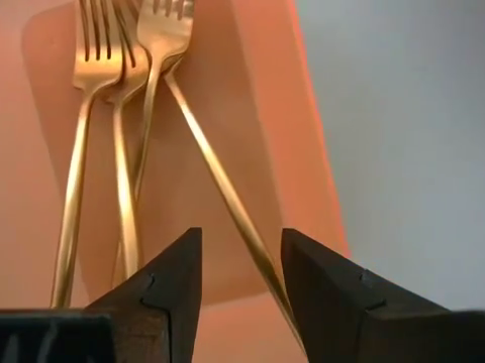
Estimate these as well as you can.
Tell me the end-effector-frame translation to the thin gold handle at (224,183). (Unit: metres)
Left by 0.005 metres, up by 0.001 metres and forward by 0.056 metres

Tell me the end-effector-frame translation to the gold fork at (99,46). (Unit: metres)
Left by 0.060 metres, up by 0.063 metres and forward by 0.056 metres

